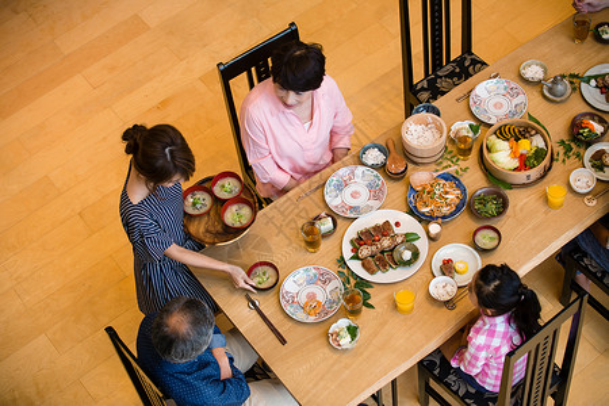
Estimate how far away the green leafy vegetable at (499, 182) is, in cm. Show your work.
Endpoints: (485, 173), (511, 188)
Physical size ~ 11.5 cm
Size in pixels = sqrt((511 - 485)**2 + (188 - 173)**2) = 30 px
Focal length ~ 660 px
Distance from the camera = focal length * physical size / size in pixels = 660 * 11.5 / 30 = 253.0 cm
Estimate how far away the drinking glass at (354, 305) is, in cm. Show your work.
Endpoints: (353, 288), (353, 318)
Physical size ~ 10.3 cm
Size in pixels = 318 - 288 = 30 px
Distance from the camera = focal length * physical size / size in pixels = 660 * 10.3 / 30 = 226.6 cm
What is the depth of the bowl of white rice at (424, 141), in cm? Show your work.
Endpoints: (423, 112), (423, 164)
Physical size ~ 20.2 cm
Size in pixels = 164 - 112 = 52 px
Distance from the camera = focal length * physical size / size in pixels = 660 * 20.2 / 52 = 256.4 cm
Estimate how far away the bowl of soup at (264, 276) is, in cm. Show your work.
Endpoints: (246, 274), (279, 274)
Physical size ~ 12.1 cm
Size in pixels = 279 - 246 = 33 px
Distance from the camera = focal length * physical size / size in pixels = 660 * 12.1 / 33 = 242.0 cm
